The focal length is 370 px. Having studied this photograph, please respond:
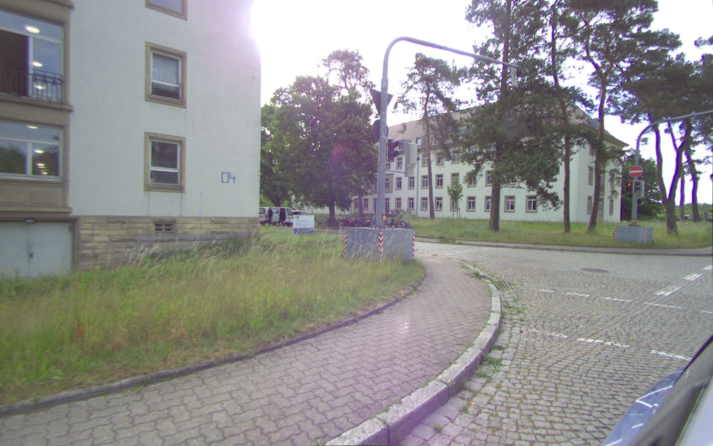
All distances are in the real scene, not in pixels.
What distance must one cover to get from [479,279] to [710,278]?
6.09 metres

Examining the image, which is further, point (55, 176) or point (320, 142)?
point (320, 142)

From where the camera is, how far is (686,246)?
63.8 feet

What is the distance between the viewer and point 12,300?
5.06 m

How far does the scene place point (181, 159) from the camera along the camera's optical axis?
15510 millimetres

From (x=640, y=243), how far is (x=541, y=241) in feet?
16.1

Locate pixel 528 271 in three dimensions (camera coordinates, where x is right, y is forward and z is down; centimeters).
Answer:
(498, 1038, 144)

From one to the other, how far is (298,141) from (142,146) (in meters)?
15.3

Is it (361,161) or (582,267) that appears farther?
(361,161)

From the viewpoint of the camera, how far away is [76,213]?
13.4 m

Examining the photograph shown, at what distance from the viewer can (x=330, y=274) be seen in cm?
694

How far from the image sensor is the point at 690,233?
905 inches

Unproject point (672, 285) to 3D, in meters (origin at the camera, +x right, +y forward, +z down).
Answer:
(7.21, 8.28, 1.45)

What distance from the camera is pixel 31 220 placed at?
12.6 m

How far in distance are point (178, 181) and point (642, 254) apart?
19905 mm

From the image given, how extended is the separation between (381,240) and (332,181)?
2321 centimetres

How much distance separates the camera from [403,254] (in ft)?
32.4

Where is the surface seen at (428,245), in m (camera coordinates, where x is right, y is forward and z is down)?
(3.74, 17.92, 1.22)

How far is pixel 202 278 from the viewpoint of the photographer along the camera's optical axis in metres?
5.92

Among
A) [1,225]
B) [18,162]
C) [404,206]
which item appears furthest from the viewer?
[404,206]

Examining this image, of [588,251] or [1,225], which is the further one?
[588,251]

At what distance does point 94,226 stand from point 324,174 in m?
18.7

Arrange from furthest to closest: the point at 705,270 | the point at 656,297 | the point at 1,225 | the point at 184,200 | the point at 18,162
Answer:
the point at 18,162
the point at 184,200
the point at 1,225
the point at 705,270
the point at 656,297
